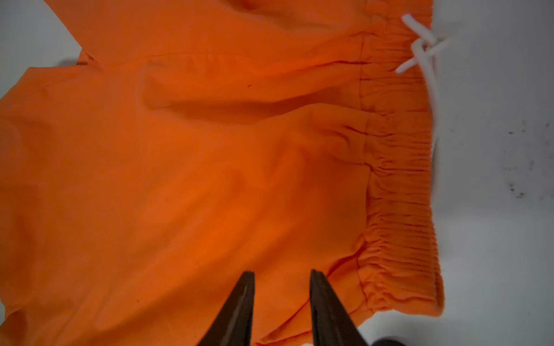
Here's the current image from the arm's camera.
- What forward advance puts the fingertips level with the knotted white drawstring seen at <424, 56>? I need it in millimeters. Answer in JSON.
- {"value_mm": 89}
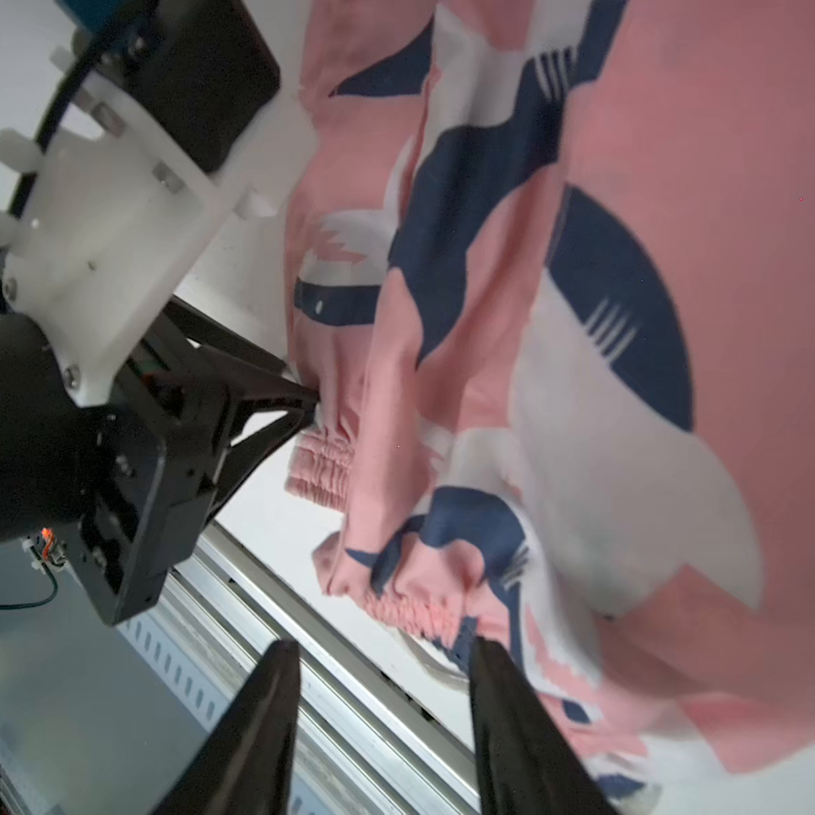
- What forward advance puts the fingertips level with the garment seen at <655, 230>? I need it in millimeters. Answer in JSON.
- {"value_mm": 32}
